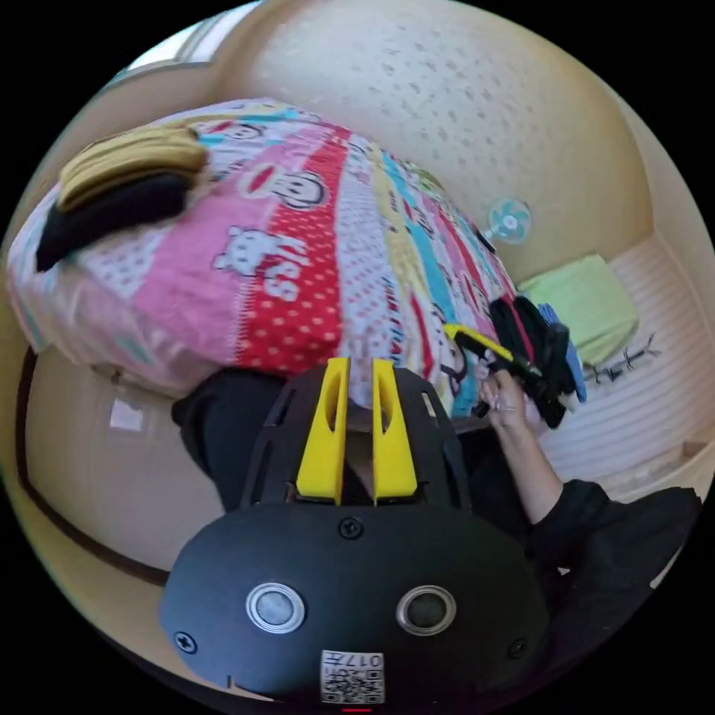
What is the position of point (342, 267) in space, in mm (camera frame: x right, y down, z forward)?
(-22, -131, 270)

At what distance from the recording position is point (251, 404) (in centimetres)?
18.3

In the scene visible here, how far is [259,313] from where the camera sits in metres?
0.186

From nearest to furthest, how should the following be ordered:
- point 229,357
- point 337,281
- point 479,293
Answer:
1. point 229,357
2. point 337,281
3. point 479,293

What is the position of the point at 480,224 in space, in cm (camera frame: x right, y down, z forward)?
(97.7, -113.0, 131.8)

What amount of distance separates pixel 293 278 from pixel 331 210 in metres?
0.213

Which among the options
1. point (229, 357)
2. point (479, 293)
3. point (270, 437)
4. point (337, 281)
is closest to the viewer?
point (270, 437)

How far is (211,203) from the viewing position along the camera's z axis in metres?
0.194

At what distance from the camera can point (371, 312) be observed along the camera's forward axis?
0.881 ft

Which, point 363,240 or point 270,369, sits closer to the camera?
point 270,369

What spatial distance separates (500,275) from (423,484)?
1.440 meters

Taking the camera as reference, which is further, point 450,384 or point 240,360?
point 450,384

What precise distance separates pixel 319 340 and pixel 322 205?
0.279 meters

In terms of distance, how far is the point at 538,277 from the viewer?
1655mm

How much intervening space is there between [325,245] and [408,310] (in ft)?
0.519

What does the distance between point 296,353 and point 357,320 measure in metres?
0.088

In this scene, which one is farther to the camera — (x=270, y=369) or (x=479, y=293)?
(x=479, y=293)

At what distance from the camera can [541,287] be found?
1.627 metres

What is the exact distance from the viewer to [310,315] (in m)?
0.216

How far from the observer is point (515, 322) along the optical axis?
22.79 inches

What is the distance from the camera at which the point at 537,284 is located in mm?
1665

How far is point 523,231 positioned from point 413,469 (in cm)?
180.5

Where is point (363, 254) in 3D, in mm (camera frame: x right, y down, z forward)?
(7, -176, 312)
